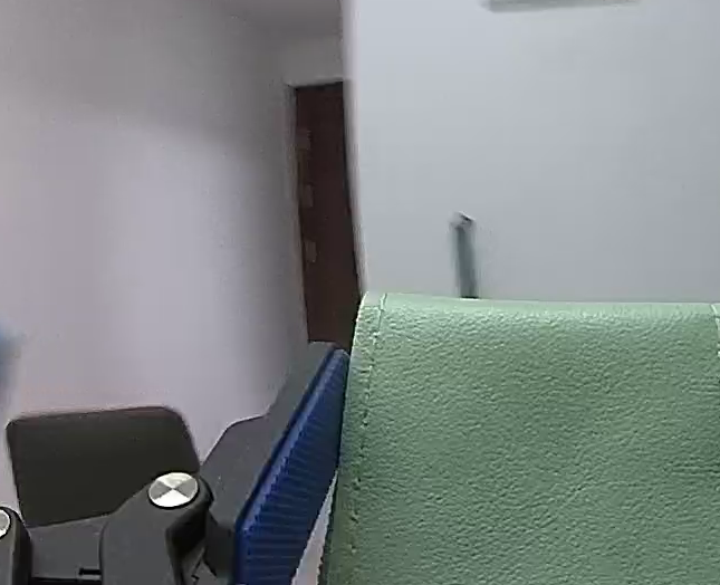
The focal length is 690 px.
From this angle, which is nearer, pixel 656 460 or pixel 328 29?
pixel 656 460

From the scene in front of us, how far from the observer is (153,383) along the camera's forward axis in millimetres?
2807

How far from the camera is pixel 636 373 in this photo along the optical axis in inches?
4.20

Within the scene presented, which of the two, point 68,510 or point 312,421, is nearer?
point 312,421

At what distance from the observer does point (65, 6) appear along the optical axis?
7.354 ft

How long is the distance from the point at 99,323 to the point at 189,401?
700 millimetres

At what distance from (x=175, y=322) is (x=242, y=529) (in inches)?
120.30

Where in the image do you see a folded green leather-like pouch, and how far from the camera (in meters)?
(540, 558), 0.097 meters

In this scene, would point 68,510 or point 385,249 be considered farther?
point 385,249

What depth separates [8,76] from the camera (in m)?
1.998

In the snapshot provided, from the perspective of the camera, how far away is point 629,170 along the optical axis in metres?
1.306

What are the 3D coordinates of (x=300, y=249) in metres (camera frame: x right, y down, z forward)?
(-0.380, -0.265, 4.386)

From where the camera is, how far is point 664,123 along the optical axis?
1.275m

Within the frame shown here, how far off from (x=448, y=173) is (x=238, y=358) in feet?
7.772

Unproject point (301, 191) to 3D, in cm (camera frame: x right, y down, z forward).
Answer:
(-37.6, -62.8, 434.3)

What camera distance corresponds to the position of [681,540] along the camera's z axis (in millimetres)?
93

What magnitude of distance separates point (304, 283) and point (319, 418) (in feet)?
14.077

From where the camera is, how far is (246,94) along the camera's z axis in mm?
3744
